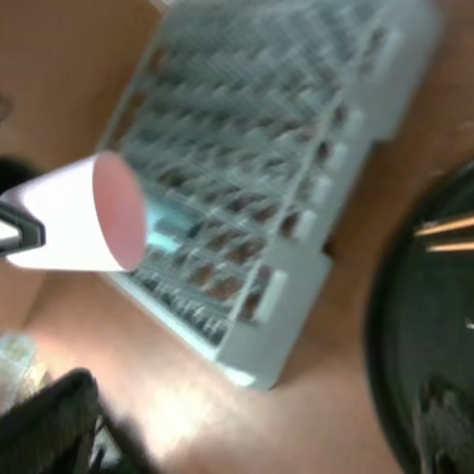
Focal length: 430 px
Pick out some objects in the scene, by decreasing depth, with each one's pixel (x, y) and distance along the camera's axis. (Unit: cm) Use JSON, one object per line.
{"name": "light blue plastic object", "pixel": [169, 225], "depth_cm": 62.3}
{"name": "gray plastic dish rack", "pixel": [260, 120], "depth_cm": 55.9}

